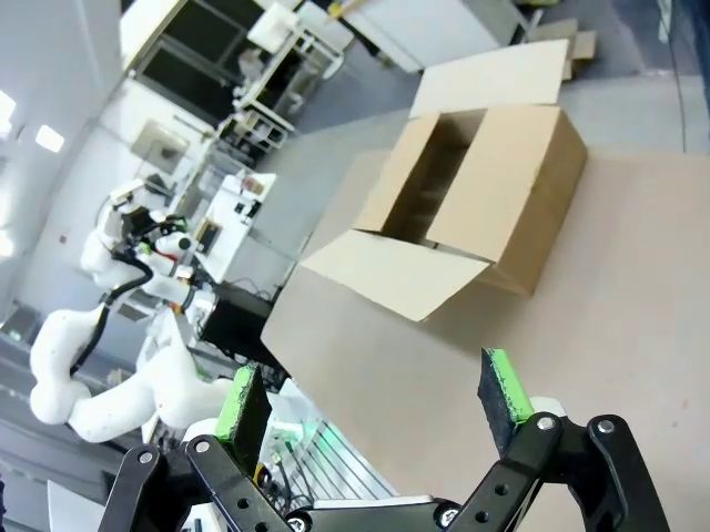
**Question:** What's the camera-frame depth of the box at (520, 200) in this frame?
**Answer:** 46.6 cm

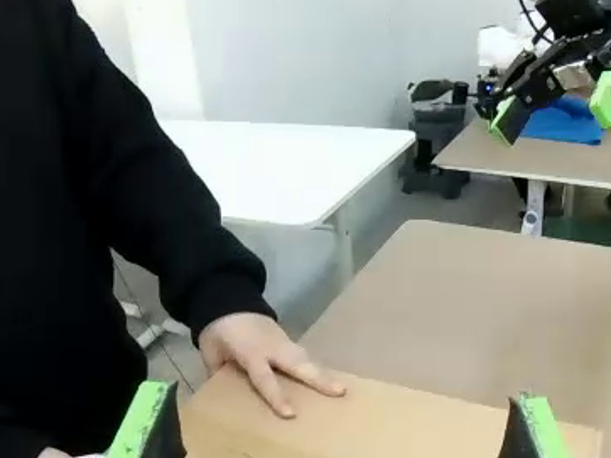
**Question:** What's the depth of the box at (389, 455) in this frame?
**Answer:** 44.7 cm

